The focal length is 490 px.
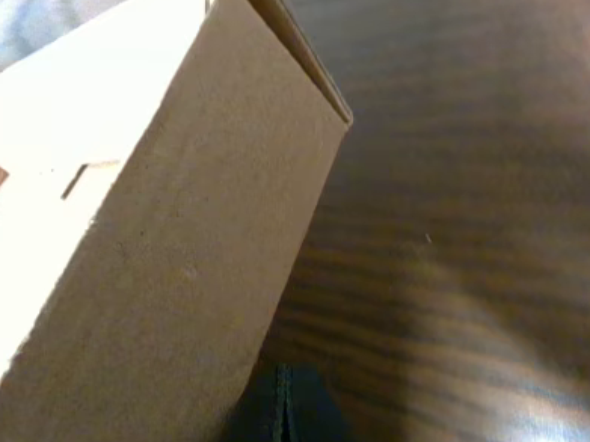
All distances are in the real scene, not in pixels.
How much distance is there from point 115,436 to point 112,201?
0.035m

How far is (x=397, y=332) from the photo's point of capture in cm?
13.9

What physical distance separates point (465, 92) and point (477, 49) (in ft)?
0.040

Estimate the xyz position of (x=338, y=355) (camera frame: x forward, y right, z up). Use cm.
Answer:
(15.0, 1.3, -4.1)

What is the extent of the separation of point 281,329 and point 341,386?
0.096 feet

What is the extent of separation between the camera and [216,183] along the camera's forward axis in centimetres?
8.5

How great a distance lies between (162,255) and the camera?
0.077 metres

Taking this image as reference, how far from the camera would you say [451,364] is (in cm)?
12.8

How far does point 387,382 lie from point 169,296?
8.3 cm

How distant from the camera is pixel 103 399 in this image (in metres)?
0.070

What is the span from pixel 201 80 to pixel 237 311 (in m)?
0.042

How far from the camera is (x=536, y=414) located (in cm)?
11.4

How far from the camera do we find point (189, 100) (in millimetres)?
79

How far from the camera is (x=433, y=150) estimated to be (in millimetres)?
138

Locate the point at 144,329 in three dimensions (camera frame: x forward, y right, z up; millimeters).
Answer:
(75, -23, -17)

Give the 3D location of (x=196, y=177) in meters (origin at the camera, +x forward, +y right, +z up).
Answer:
(0.082, -0.016, 0.007)

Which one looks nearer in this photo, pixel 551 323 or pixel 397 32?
pixel 551 323

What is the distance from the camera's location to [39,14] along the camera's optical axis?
0.348 metres

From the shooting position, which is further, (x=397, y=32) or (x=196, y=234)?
(x=397, y=32)

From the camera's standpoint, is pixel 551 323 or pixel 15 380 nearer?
pixel 15 380

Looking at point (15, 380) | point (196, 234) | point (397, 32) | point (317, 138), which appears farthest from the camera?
point (397, 32)

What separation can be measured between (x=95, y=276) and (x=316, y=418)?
0.037 m

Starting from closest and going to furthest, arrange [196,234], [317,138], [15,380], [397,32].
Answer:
1. [15,380]
2. [196,234]
3. [317,138]
4. [397,32]
